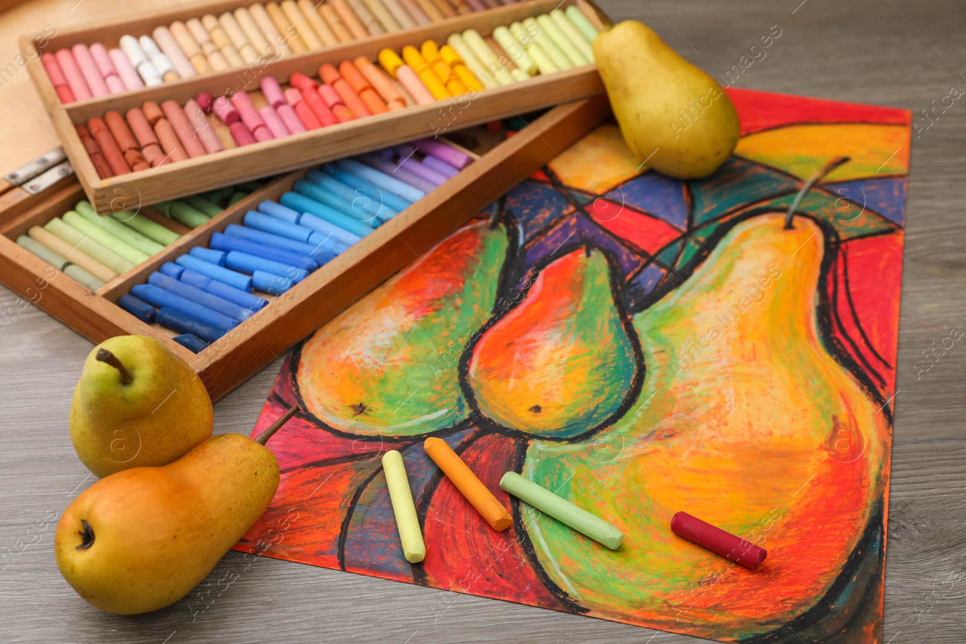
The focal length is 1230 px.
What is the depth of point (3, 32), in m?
0.803
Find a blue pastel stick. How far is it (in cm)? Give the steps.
Position in the image: (286, 242)
Opposite edges: (225, 229), (337, 254)
Size in pixels = √((337 − 225)² + (254 − 229)²) = 115 px
Real size ≈ 6.3 cm
Distance from the camera = focal length × real size / size in pixels = 1230 × 6.3 / 115 = 67.4 cm
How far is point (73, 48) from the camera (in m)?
0.748
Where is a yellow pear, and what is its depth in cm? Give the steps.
Position in the image: (164, 522)
Opposite edges: (67, 582), (297, 408)
Size in pixels = √((297 − 67)² + (582 − 408)²) = 288 px
Real size ≈ 11.8 cm
Distance from the camera = focal length × real size / size in pixels = 1230 × 11.8 / 288 = 50.4 cm
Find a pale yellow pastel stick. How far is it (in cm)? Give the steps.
Position in the image: (404, 507)
Opposite edges: (389, 450), (416, 563)
Size in pixels = √((416 − 389)² + (563 − 450)²) = 116 px
Real size ≈ 5.3 cm
Distance from the camera = focal length × real size / size in pixels = 1230 × 5.3 / 116 = 56.2 cm
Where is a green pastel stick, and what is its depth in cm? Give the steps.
Position in the image: (561, 510)
Opposite edges: (502, 478), (620, 542)
Size in pixels = √((620 − 502)² + (542 − 478)²) = 134 px
Real size ≈ 6.1 cm
Distance from the camera = focal length × real size / size in pixels = 1230 × 6.1 / 134 = 56.0 cm
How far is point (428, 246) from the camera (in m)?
0.694
